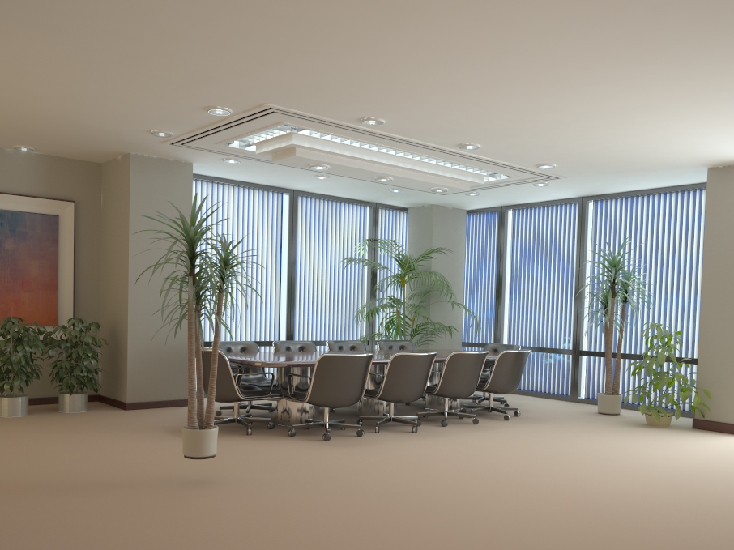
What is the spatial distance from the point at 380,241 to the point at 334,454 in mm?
5828

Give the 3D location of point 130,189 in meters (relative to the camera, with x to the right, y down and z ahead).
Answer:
(-2.78, -1.00, 8.60)

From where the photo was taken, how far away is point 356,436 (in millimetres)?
7112

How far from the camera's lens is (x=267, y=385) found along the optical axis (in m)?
8.07

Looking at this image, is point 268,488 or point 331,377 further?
point 331,377

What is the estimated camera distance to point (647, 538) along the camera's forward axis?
3991 millimetres

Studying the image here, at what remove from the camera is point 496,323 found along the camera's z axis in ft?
38.4

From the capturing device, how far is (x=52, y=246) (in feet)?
29.1

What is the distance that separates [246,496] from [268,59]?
10.1 ft

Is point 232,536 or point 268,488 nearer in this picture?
point 232,536

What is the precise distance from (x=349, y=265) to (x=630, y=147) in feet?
17.2

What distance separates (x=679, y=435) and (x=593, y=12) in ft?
17.0

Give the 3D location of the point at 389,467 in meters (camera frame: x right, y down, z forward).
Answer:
(0.18, 1.57, 5.69)

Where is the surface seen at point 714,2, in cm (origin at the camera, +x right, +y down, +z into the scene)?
(193, -151, 409)

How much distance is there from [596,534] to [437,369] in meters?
5.11

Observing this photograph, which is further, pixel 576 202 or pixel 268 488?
pixel 576 202

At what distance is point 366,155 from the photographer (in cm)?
805

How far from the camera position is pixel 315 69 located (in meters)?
5.46

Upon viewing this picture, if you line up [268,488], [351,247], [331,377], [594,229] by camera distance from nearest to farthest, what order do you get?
[268,488], [331,377], [594,229], [351,247]

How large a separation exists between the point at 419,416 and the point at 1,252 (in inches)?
208

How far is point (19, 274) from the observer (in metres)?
8.62

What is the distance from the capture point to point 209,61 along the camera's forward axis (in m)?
5.39

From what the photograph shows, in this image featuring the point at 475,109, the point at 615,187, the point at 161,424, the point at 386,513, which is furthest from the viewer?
the point at 615,187
